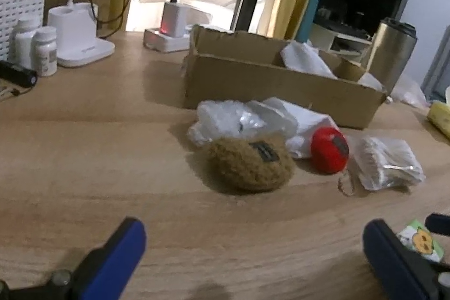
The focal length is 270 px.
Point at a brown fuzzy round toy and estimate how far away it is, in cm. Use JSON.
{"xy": [254, 165], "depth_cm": 20.4}
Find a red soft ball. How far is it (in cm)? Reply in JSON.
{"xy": [328, 145], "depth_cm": 25.7}
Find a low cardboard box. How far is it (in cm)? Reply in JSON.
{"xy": [242, 67], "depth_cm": 26.9}
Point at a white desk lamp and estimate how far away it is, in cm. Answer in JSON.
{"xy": [80, 47], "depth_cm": 33.5}
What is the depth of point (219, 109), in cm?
24.0
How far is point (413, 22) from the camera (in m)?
1.75
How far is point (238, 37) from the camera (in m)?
0.37
